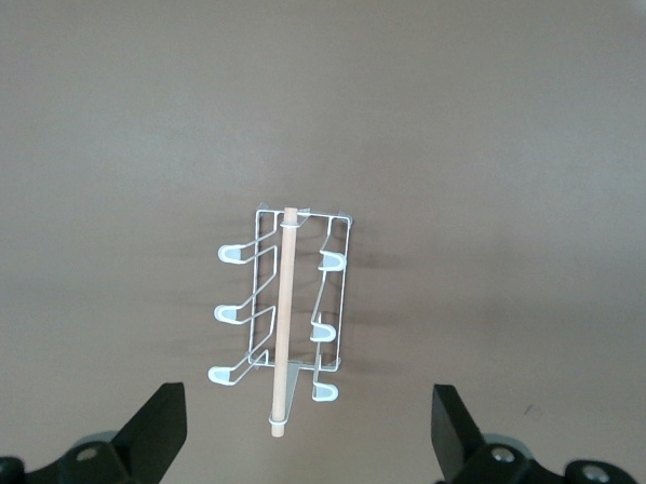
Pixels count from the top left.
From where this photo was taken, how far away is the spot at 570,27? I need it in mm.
roughly 555 mm
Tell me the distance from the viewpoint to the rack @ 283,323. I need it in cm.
roughly 43.8 cm
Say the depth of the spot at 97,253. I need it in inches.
roughly 24.5 in
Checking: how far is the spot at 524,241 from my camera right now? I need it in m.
roughly 0.591 m
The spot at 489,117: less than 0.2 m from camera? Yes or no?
no
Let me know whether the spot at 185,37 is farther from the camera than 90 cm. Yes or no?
no
